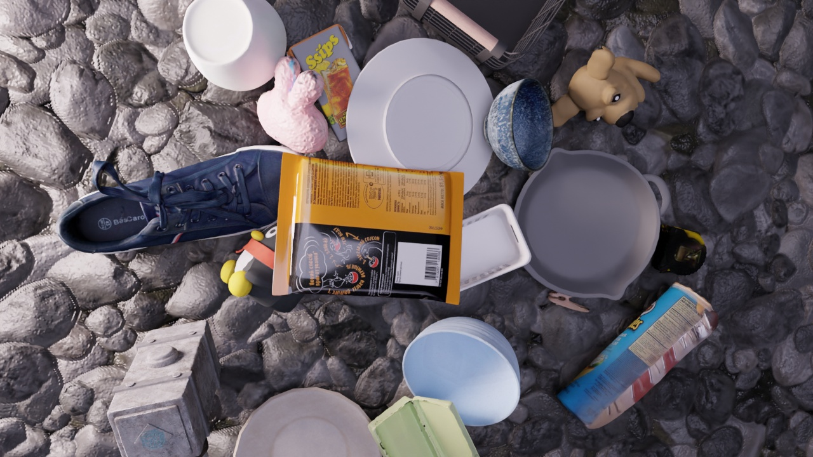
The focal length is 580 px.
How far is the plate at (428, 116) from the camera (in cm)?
71.5
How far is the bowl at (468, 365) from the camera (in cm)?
74.4
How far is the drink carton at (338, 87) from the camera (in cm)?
71.0
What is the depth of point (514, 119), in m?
0.702
